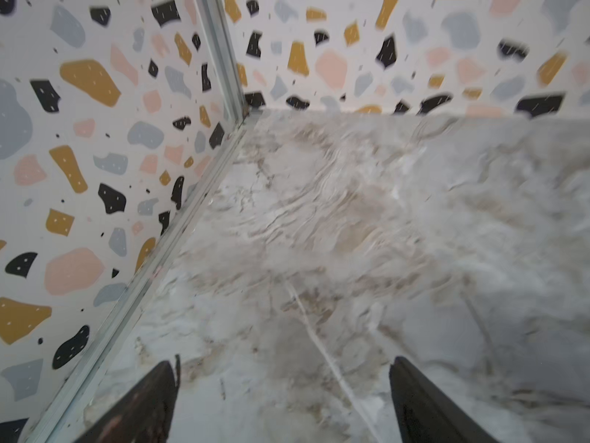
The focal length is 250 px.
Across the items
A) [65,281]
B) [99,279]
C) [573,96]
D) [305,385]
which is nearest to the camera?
[305,385]

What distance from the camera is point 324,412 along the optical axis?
0.676 feet

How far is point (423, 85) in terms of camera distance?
0.427 meters

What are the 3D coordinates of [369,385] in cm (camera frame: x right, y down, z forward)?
(6.5, 13.4, 21.6)

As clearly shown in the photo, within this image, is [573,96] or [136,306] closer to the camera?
[136,306]

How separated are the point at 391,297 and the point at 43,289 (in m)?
0.380

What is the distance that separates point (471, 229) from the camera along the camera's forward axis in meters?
0.302

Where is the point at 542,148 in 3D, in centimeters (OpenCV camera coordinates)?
(35.2, -9.7, 37.4)

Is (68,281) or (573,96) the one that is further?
(573,96)

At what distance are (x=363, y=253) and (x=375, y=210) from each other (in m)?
0.066

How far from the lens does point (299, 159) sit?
410 mm

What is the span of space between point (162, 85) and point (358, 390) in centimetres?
45.8

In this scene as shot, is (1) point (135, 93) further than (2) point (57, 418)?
Yes

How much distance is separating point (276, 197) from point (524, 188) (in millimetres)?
321

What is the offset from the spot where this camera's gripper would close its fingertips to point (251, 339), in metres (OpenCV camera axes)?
(-0.040, 0.058, 0.153)

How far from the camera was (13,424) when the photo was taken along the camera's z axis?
0.790 feet

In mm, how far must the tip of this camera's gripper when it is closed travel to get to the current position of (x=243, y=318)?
179

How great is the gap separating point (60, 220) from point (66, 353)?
0.499ft

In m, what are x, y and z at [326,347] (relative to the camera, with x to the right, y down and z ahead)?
(0.030, 0.113, 0.236)

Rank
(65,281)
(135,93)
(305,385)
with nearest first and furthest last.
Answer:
(305,385) < (65,281) < (135,93)

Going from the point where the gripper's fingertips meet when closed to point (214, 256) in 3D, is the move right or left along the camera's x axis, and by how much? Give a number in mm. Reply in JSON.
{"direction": "left", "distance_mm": 99}

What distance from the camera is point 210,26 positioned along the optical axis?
1.406ft

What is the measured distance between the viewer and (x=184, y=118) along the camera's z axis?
1.433 feet

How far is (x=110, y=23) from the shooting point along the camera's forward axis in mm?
301

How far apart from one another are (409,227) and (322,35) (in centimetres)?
31.6

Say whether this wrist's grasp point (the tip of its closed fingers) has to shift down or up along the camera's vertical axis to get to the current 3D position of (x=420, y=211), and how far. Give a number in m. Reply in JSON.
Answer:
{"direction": "up", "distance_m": 0.065}

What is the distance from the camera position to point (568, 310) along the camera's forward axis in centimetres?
24.1
